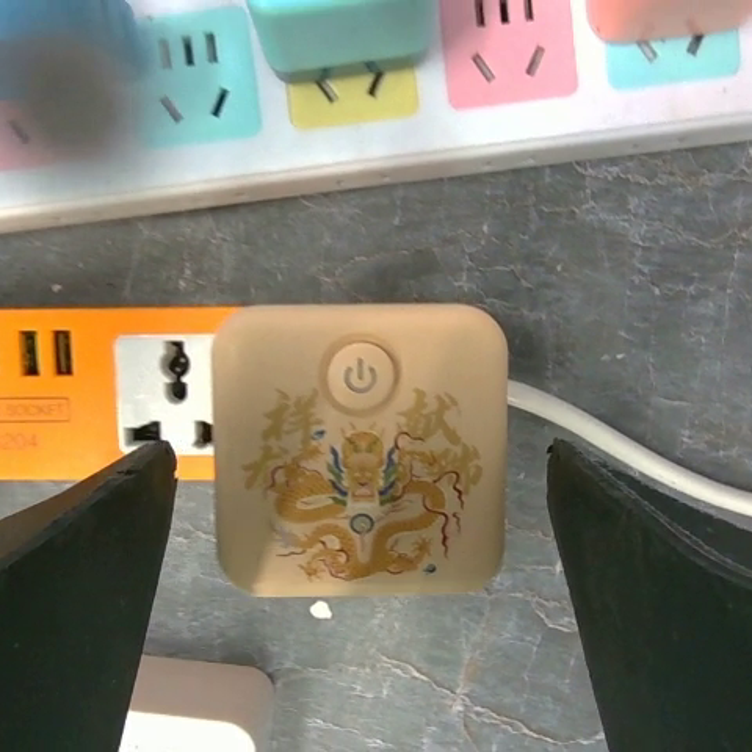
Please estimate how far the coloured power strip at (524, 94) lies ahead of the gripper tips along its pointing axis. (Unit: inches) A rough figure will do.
The coloured power strip at (524, 94) is 3 in ahead.
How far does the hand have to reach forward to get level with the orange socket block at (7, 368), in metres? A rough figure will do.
0.04 m more.
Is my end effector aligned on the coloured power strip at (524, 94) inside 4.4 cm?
Nope
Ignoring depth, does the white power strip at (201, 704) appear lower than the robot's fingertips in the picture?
Yep.
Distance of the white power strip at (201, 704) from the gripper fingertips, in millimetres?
The gap is 111 mm.
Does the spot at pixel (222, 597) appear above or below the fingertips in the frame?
The spot at pixel (222, 597) appears below the fingertips in the frame.
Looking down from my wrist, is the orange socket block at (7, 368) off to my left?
Yep
